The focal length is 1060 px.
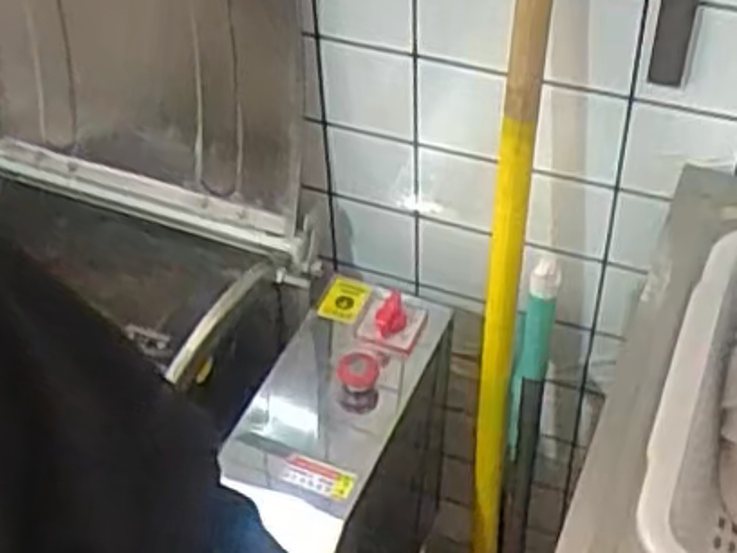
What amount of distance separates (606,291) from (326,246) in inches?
12.85

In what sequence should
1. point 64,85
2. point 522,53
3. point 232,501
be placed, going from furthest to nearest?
point 64,85
point 522,53
point 232,501

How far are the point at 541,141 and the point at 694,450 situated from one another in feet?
1.107

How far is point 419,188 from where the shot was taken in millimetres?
1146

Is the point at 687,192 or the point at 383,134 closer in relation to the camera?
the point at 687,192

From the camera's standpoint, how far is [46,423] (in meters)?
0.320

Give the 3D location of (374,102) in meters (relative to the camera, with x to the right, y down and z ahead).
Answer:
(0.007, -0.177, 1.083)

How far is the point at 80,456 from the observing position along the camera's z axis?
0.328 m

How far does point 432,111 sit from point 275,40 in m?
0.169

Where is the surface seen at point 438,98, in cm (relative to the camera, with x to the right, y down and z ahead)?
(6.8, -17.4, 104.4)

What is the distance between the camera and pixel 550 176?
1.041 metres

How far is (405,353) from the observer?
1077 mm

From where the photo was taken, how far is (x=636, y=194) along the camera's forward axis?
1013mm

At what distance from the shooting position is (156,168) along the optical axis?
1188mm

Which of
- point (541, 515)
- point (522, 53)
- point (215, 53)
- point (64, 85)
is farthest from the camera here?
point (541, 515)

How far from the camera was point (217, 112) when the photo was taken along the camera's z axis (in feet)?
3.708

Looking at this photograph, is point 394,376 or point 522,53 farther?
point 394,376

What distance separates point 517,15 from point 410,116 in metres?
0.194

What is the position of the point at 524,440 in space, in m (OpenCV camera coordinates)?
(0.157, 0.164, 1.062)

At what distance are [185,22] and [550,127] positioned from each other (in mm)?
375

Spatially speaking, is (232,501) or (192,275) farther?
(192,275)

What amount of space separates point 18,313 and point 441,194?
0.848 m

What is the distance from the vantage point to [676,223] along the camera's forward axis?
3.291 feet
